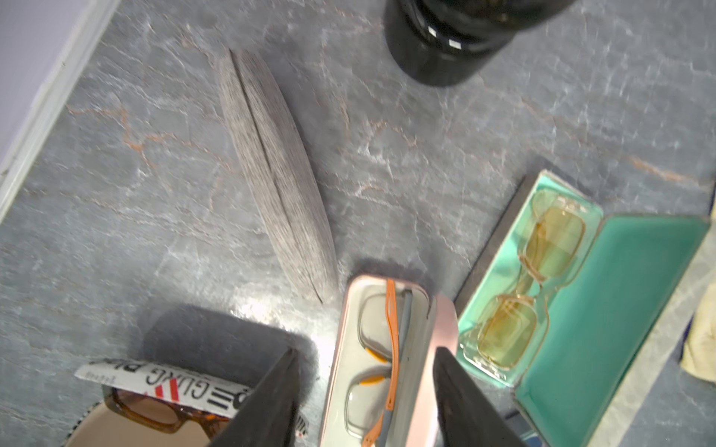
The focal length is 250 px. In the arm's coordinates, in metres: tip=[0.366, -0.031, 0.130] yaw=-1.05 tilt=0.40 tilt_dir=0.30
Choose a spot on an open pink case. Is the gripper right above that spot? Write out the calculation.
Open pink case: at (443, 320)
Going straight down, the gripper lands at: (347, 273)
Error right in the picture ≈ 0.053 m
Error up in the picture ≈ -0.008 m
Picture right, in the arm's axes = (cos(yaw), sin(yaw)) = (cos(-1.05), sin(-1.05)) = (0.498, -0.867)
Picture up, in the arm's axes = (-sin(yaw), cos(yaw)) = (0.867, 0.498)
Move = error right · picture right + error up · picture up = 0.053 · (0.498, -0.867) + (-0.008) · (0.867, 0.498) = (0.019, -0.050) m
Goal = tip + move = (0.366, -0.031) + (0.019, -0.050) = (0.385, -0.081) m
Distance to move = √(0.019² + (-0.050)²) = 0.053 m
Lined up (within 0.02 m)? 0.053 ≥ 0.02, so no
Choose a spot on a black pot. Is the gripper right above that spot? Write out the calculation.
Black pot: at (437, 59)
Going straight down, the gripper lands at: (347, 273)
Error right in the picture ≈ 0.058 m
Error up in the picture ≈ 0.144 m
Picture right, in the arm's axes = (cos(yaw), sin(yaw)) = (cos(-1.05), sin(-1.05)) = (0.498, -0.867)
Picture up, in the arm's axes = (-sin(yaw), cos(yaw)) = (0.867, 0.498)
Move = error right · picture right + error up · picture up = 0.058 · (0.498, -0.867) + 0.144 · (0.867, 0.498) = (0.154, 0.021) m
Goal = tip + move = (0.366, -0.031) + (0.154, 0.021) = (0.520, -0.010) m
Distance to move = √(0.154² + 0.021²) = 0.155 m
Lined up (within 0.02 m)? 0.155 ≥ 0.02, so no
